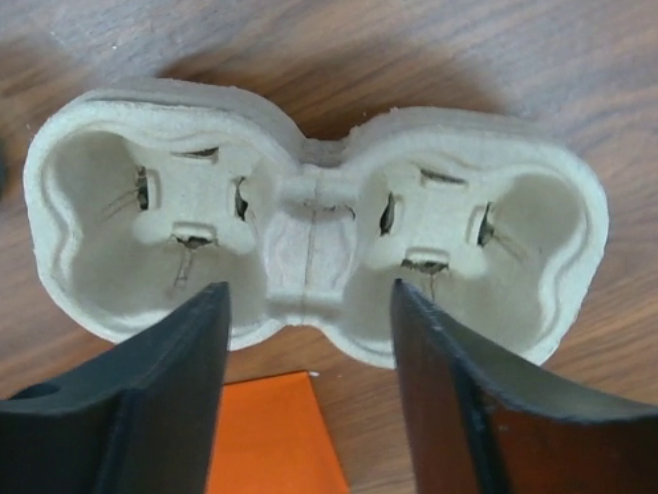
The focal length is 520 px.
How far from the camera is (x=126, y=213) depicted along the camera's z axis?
224 millimetres

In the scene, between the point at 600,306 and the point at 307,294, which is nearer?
the point at 307,294

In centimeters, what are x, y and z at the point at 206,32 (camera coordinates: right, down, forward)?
(-5.5, -9.6, 22.9)

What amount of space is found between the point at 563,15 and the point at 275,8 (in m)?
0.125

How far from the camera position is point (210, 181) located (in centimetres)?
22.8

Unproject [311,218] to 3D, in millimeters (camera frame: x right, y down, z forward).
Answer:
(-7, -11, 193)

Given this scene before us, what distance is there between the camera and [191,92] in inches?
7.21

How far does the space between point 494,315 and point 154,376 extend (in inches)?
6.99

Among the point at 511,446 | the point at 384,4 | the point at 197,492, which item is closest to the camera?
the point at 511,446

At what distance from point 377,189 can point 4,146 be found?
0.190 metres

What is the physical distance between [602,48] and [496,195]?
0.269ft

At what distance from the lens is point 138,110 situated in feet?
0.554

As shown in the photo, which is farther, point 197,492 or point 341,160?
point 341,160

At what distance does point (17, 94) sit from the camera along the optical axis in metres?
0.242

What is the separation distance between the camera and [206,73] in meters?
0.237

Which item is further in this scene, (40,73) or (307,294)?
(40,73)

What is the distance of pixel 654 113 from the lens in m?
0.244

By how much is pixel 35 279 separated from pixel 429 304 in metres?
0.253

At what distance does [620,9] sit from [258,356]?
0.254 metres

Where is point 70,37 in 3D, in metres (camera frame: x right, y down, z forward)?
(-0.118, -0.095, 0.230)

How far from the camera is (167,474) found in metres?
0.090

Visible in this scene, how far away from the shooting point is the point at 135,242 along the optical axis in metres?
0.235

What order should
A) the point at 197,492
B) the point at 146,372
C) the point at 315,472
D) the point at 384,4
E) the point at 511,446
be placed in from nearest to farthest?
the point at 511,446 < the point at 146,372 < the point at 197,492 < the point at 384,4 < the point at 315,472
